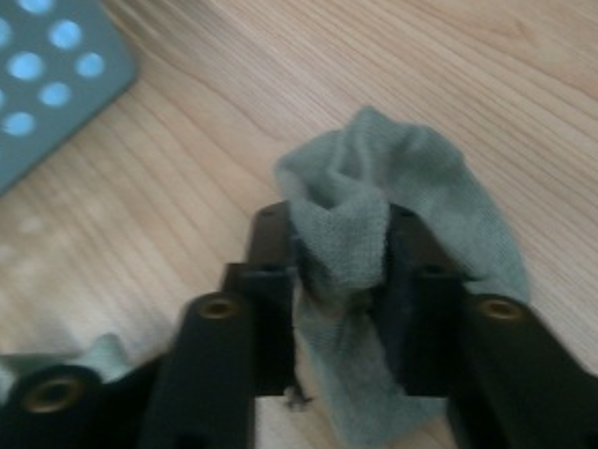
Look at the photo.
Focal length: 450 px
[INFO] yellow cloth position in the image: Not in view.
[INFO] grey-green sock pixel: [429, 180]
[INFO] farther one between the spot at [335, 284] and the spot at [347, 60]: spot at [347, 60]
